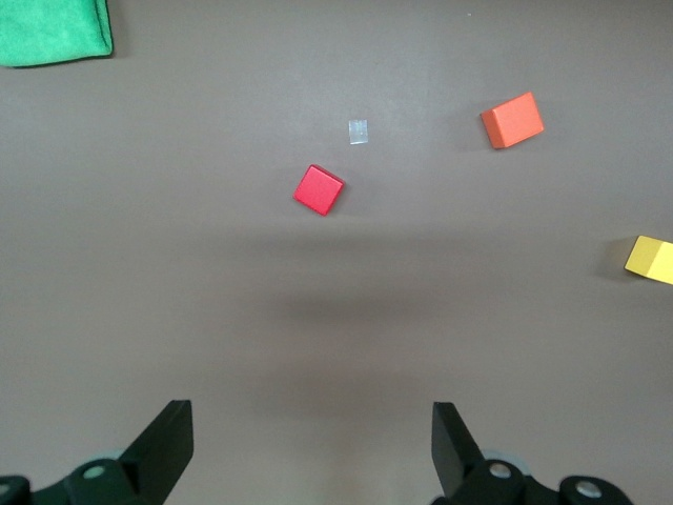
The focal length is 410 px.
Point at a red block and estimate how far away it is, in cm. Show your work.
Location: (319, 189)
Edge pixels: (302, 180), (336, 200)
Size in pixels = sqrt((336 - 302)^2 + (200 - 180)^2) = 39 px
Real size ≈ 4.9 cm
Depth = focal length * real size / size in pixels = 410 * 4.9 / 39 = 51.5 cm
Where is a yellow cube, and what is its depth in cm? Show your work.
Location: (650, 260)
Edge pixels: (648, 277), (657, 240)
Size in pixels = sqrt((657 - 648)^2 + (277 - 240)^2) = 38 px
Real size ≈ 5.0 cm
Depth = focal length * real size / size in pixels = 410 * 5.0 / 38 = 53.9 cm
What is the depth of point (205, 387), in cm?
63.5
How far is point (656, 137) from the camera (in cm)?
52.8
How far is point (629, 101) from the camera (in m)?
0.519
